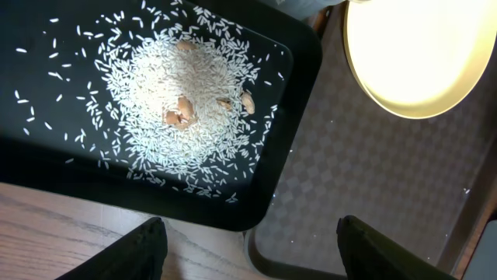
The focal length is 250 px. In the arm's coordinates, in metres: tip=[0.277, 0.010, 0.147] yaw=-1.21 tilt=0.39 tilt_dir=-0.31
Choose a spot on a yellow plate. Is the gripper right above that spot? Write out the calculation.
Yellow plate: at (420, 42)
Spot straight below the gripper: (209, 151)
Offset right in the picture ≈ 0.231 m
Offset up in the picture ≈ 0.116 m
Picture right, in the arm's axes = (cos(yaw), sin(yaw)) = (cos(-1.21), sin(-1.21)) = (0.353, -0.936)
Picture up, in the arm's axes = (-sin(yaw), cos(yaw)) = (0.936, 0.353)
Move = offset right * picture right + offset up * picture up = 0.231 * (0.353, -0.936) + 0.116 * (0.936, 0.353) = (0.190, -0.175) m
New position = tip + move = (0.277, 0.010) + (0.190, -0.175) = (0.467, -0.165) m
Length of the move = sqrt(0.190^2 + (-0.175)^2) = 0.258 m
Lined up (within 0.02 m)? 0.258 >= 0.02, so no
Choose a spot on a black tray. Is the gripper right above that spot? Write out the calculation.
Black tray: at (35, 168)
Spot straight below the gripper: (209, 151)
Offset right in the picture ≈ -0.141 m
Offset up in the picture ≈ -0.008 m
Picture right, in the arm's axes = (cos(yaw), sin(yaw)) = (cos(-1.21), sin(-1.21)) = (0.353, -0.936)
Picture up, in the arm's axes = (-sin(yaw), cos(yaw)) = (0.936, 0.353)
Move = offset right * picture right + offset up * picture up = -0.141 * (0.353, -0.936) + (-0.008) * (0.936, 0.353) = (-0.057, 0.129) m
New position = tip + move = (0.277, 0.010) + (-0.057, 0.129) = (0.220, 0.139) m
Length of the move = sqrt((-0.057)^2 + 0.129^2) = 0.141 m
Lined up (within 0.02 m)? 0.141 >= 0.02, so no
